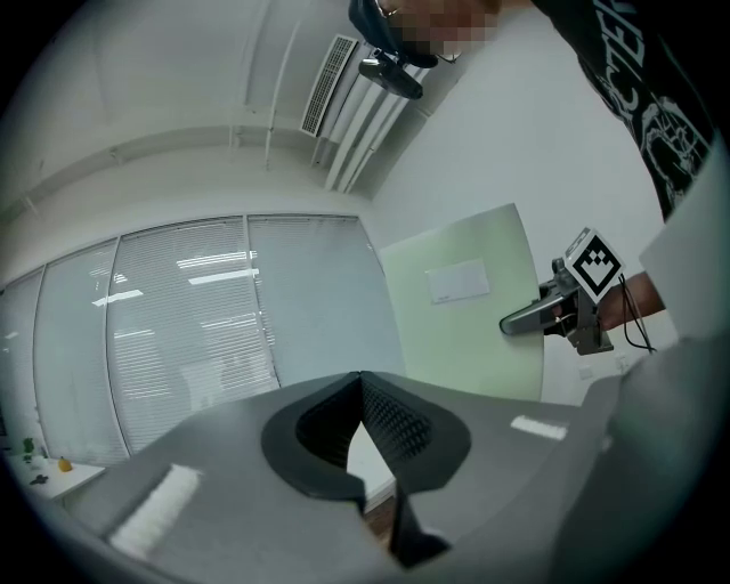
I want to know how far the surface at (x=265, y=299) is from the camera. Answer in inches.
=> ~39.5in
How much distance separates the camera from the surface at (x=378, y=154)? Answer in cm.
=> ~184.1cm
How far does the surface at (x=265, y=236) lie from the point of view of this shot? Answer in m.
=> ~1.167m
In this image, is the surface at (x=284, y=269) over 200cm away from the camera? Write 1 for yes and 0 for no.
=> 0
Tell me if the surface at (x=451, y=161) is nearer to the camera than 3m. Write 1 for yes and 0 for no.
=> 1
